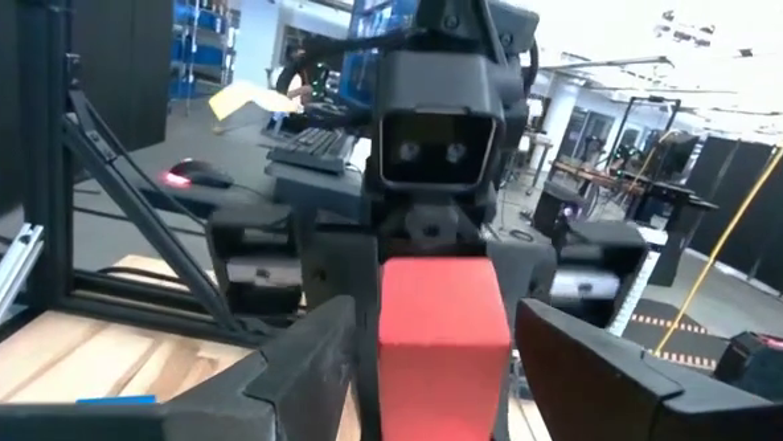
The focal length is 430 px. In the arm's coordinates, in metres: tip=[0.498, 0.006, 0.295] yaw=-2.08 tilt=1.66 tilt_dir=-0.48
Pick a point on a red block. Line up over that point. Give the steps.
Red block: at (443, 333)
Where the gripper would land: (444, 311)
Gap right in the image: about -0.002 m
Gap up in the image: about -0.014 m
Image right, in the arm's axes = (cos(yaw), sin(yaw)) = (cos(-2.08), sin(-2.08)) = (-0.487, -0.873)
Image up, in the arm's axes = (-sin(yaw), cos(yaw)) = (0.873, -0.487)
Move = gap right * image right + gap up * image up = -0.002 * (-0.487, -0.873) + (-0.014) * (0.873, -0.487) = (-0.011, 0.009) m
Goal = tip + move = (0.498, 0.006) + (-0.011, 0.009) = (0.487, 0.015) m
Distance to move = sqrt((-0.011)^2 + 0.009^2) = 0.014 m
Lined up before moving (within 0.02 m)? 0.014 < 0.02, so yes
